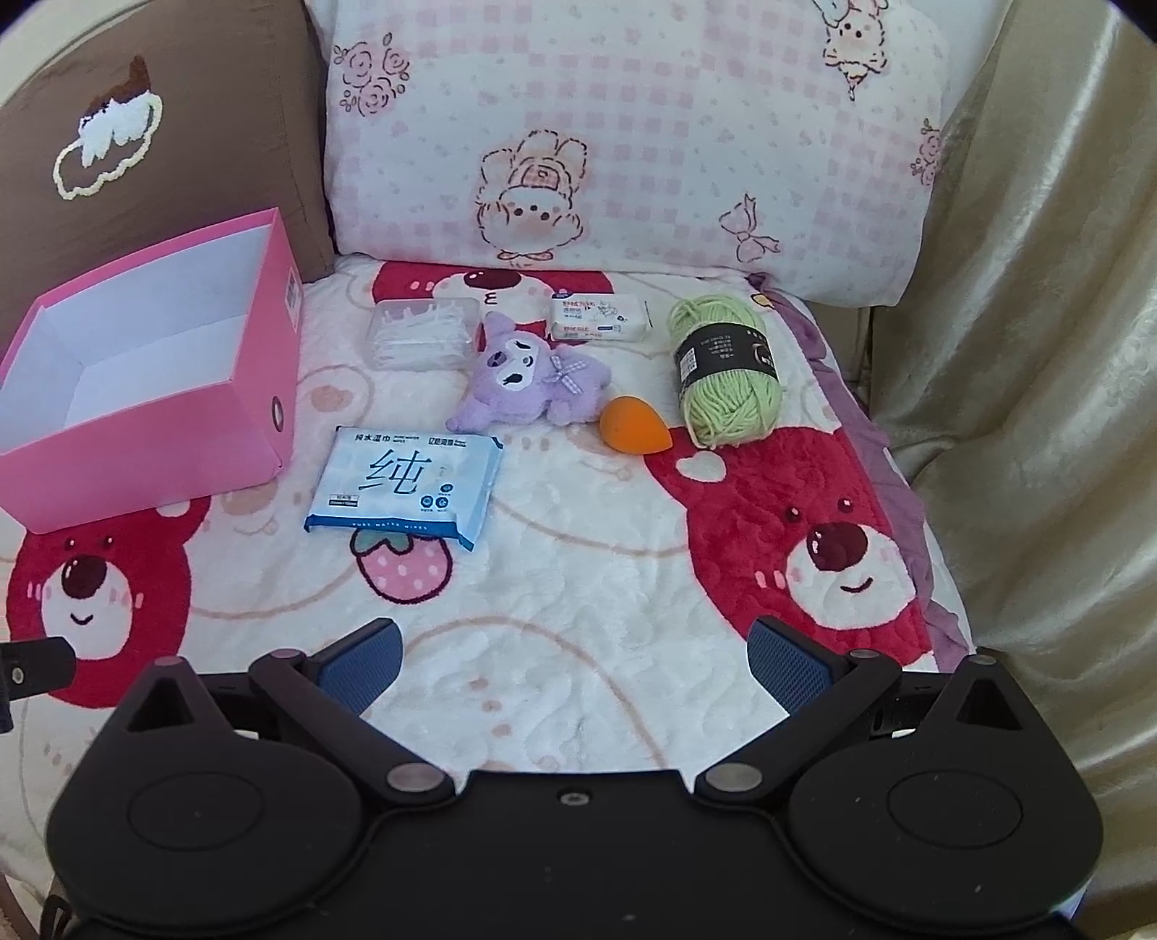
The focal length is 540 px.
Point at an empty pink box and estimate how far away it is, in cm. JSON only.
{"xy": [156, 463], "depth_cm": 29.1}
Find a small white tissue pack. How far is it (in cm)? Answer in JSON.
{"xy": [597, 319], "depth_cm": 43.6}
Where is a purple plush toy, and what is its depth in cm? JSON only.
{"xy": [532, 380], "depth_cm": 37.7}
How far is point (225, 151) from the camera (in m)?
0.319
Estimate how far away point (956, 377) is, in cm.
60.8
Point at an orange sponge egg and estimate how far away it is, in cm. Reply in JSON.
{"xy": [633, 427], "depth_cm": 37.6}
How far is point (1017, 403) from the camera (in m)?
0.488
